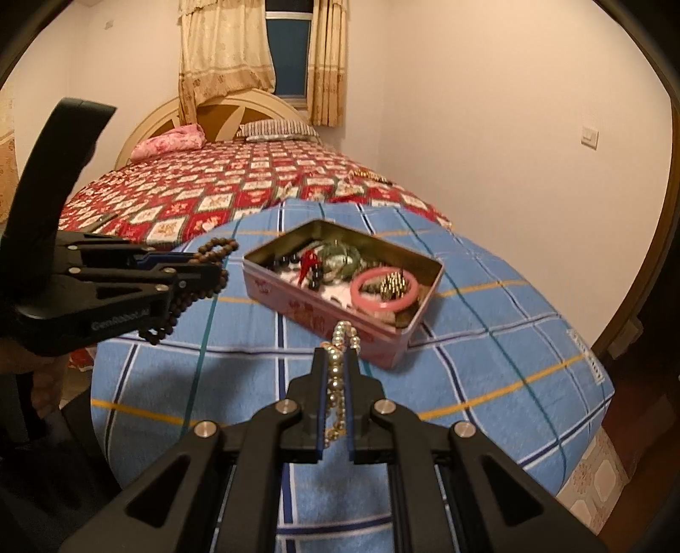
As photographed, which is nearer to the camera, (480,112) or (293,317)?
(293,317)

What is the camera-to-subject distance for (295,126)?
1.79 meters

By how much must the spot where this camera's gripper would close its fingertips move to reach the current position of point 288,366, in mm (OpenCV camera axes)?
(-40, 33, 100)

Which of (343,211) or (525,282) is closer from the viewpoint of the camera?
(525,282)

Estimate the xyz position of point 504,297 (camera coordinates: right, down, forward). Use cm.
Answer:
(24.5, 1.1, 30.9)

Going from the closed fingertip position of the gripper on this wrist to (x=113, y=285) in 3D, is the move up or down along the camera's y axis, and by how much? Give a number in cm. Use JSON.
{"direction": "up", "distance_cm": 3.9}

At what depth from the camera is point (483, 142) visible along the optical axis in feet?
3.80

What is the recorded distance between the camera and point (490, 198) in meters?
1.22

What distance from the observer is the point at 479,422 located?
0.18 meters

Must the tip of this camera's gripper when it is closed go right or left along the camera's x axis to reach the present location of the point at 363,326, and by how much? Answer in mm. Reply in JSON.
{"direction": "right", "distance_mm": 26}

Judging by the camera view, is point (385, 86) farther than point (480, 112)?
Yes

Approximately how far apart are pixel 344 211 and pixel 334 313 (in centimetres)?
31.5

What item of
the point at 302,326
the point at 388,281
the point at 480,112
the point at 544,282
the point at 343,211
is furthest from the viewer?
the point at 480,112

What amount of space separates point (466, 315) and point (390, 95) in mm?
2479

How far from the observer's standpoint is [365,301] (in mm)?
279

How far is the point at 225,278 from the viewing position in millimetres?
189

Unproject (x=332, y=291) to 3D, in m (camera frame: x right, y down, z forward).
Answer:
(0.001, 0.001, 0.319)

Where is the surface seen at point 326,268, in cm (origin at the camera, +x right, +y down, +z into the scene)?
(-0.7, -2.7, 32.7)

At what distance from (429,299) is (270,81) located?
96.61 inches

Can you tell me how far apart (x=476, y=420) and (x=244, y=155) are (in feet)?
4.59

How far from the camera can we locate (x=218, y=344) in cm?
23.8

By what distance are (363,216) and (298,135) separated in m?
1.70

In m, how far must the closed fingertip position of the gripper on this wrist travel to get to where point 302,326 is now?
0.14

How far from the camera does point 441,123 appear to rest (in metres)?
1.43

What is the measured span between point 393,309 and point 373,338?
0.06m

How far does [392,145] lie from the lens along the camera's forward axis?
209.1cm

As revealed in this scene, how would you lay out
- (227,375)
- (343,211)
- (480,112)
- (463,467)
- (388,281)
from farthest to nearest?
(480,112) → (343,211) → (388,281) → (227,375) → (463,467)
